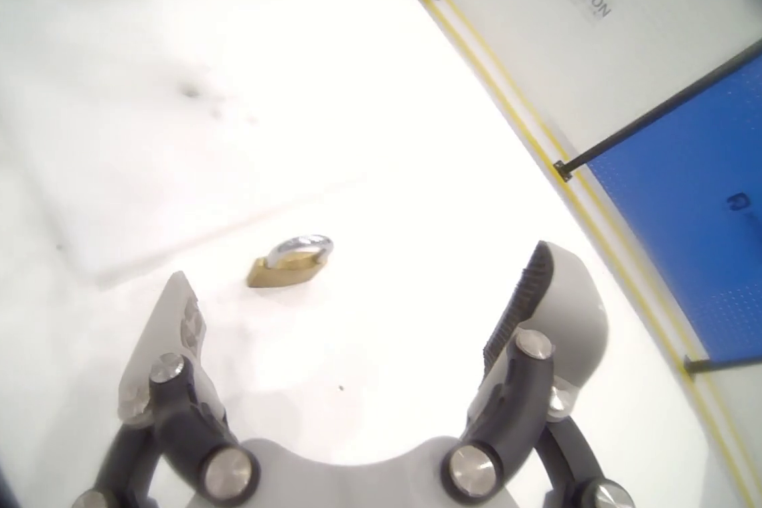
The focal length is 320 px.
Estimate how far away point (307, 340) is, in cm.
21.3
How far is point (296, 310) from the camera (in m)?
0.217
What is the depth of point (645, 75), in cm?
151.6
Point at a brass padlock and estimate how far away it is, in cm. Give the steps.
Pixel: (294, 262)
Endpoints: (249, 273), (332, 250)
Apparent size = √((332 − 249)² + (273 − 250)²) = 86 px
Physical size ≈ 5.1 cm
Depth = focal length × physical size / apparent size = 320 × 5.1 / 86 = 19.0 cm
